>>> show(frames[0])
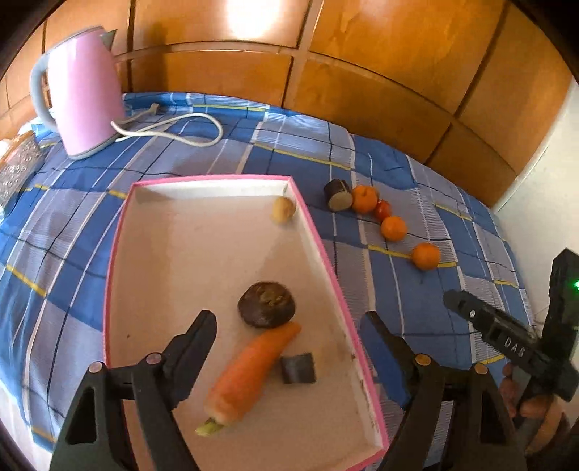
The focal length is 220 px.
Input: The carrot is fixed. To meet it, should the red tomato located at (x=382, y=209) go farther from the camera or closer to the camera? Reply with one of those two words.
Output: closer
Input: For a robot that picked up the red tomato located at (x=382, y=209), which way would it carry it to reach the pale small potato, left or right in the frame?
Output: left
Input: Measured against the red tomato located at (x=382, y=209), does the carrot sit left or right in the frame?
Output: left
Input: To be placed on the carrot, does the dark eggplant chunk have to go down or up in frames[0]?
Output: down
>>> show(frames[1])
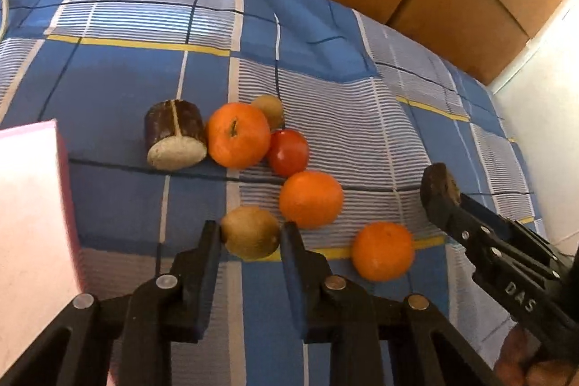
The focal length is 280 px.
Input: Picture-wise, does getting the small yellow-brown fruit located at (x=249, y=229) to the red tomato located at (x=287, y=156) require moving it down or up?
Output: up
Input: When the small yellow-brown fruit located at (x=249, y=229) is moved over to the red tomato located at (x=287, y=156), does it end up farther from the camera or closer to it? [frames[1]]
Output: farther
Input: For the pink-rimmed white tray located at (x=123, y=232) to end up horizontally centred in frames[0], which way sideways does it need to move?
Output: right
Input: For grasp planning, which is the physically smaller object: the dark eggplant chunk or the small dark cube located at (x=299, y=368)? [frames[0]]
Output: the small dark cube
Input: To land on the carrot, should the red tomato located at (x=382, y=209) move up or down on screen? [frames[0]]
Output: down
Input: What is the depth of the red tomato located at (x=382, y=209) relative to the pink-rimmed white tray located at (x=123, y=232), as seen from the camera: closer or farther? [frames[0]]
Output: farther
